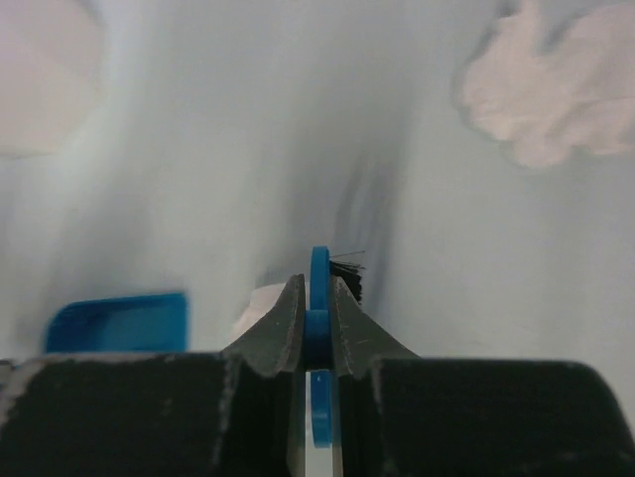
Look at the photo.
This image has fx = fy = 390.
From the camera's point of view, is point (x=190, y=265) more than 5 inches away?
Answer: yes
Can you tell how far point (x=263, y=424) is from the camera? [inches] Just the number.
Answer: 2
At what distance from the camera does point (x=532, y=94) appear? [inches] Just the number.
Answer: 9
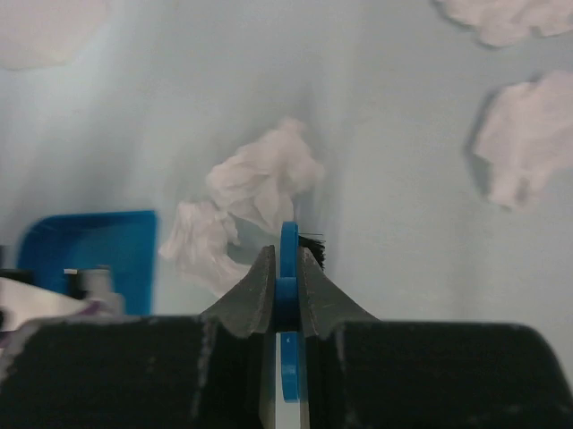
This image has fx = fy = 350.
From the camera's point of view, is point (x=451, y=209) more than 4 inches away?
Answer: yes
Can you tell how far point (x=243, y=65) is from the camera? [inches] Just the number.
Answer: 12
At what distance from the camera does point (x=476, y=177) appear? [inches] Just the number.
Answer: 9
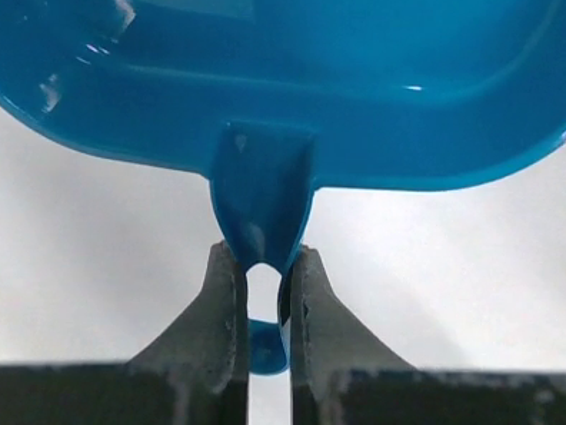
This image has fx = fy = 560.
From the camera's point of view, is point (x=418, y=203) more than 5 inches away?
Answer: yes
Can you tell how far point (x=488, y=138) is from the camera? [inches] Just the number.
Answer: 4
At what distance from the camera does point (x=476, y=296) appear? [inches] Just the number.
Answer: 8
